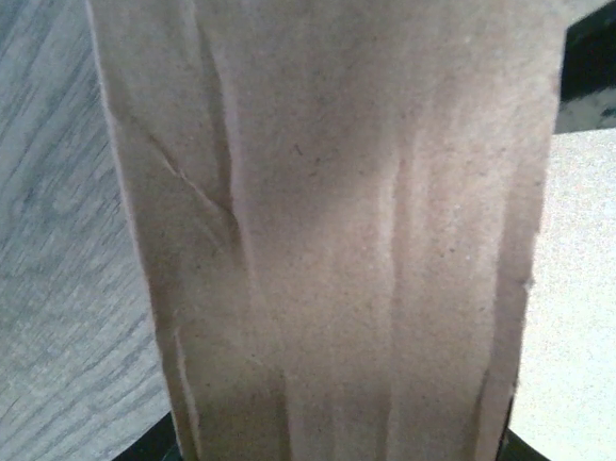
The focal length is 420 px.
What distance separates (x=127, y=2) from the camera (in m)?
0.044

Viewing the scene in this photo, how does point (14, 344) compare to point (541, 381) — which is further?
point (14, 344)

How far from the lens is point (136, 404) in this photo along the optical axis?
0.631 ft

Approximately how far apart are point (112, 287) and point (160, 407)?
0.196 feet

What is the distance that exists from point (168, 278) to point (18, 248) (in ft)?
0.553

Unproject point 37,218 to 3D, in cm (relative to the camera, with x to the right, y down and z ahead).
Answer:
(-11.1, -0.5, 17.5)

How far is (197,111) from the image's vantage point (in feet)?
0.155

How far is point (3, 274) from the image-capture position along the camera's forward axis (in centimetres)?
18.8

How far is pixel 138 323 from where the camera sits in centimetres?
17.9

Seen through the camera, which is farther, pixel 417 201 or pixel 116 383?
pixel 116 383

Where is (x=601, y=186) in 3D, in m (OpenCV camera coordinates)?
(0.092, -0.014, 0.126)

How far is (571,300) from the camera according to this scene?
0.137 metres

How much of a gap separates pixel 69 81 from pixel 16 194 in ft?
0.179

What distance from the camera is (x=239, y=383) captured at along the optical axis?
0.056 metres

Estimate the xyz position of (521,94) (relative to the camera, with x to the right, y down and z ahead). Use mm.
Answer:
(21, -13, 40)

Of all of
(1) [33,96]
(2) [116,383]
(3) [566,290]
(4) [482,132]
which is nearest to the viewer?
(4) [482,132]

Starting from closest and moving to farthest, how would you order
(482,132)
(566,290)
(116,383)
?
(482,132)
(566,290)
(116,383)

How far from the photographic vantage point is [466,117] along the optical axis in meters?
0.041

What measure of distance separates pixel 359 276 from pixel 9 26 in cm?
17.4

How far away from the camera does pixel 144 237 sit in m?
0.051

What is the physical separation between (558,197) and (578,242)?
1.7 cm

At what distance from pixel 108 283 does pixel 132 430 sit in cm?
7.6

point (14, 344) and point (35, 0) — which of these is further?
point (14, 344)
